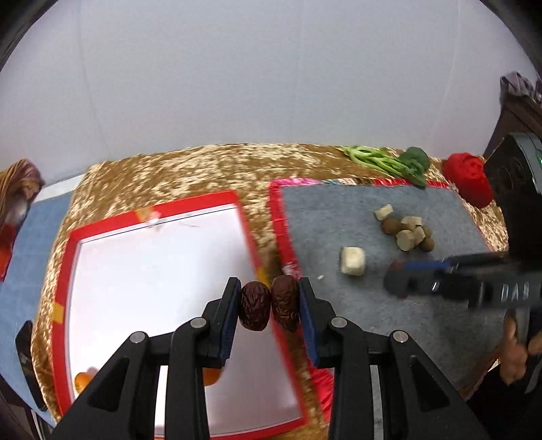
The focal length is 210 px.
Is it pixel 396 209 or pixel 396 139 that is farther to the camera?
pixel 396 139

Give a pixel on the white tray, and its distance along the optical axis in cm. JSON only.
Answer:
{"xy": [152, 271], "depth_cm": 20.8}

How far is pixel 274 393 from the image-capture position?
13.9 cm

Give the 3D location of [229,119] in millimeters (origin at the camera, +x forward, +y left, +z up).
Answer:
(333, 71, 197)

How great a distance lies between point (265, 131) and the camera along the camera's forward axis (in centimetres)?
36.2

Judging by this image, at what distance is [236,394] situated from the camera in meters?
0.137

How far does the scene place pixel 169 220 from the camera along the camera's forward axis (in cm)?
25.2

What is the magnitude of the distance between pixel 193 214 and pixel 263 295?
0.187 m

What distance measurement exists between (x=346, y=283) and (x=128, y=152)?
442mm

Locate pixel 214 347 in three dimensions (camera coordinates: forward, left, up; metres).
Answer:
(0.068, 0.021, -0.045)

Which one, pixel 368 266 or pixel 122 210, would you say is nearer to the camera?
pixel 368 266

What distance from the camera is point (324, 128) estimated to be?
14.60 inches

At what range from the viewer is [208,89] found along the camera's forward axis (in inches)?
11.12

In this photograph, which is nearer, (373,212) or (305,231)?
(305,231)

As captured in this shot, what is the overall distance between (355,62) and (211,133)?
30.4cm

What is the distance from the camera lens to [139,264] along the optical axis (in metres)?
0.211

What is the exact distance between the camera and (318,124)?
36.4 cm

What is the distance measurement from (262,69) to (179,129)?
182mm
